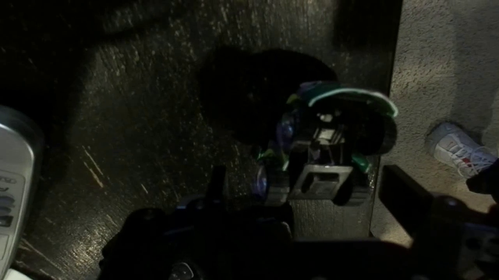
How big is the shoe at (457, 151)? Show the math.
Physical span ≈ 16.3 cm
Opposite edges: (431, 131), (481, 169)
Apparent span = √((481 - 431)² + (169 - 131)²) = 63 px
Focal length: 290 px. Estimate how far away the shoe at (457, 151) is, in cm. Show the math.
Depth = focal length × physical span / apparent span = 290 × 16.3 / 63 = 75.0 cm
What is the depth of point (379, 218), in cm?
100.2
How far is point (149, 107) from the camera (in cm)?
15.9
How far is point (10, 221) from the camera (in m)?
0.15
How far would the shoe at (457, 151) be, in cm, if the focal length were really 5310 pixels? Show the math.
Depth = focal length × physical span / apparent span = 5310 × 16.3 / 63 = 1373.9 cm
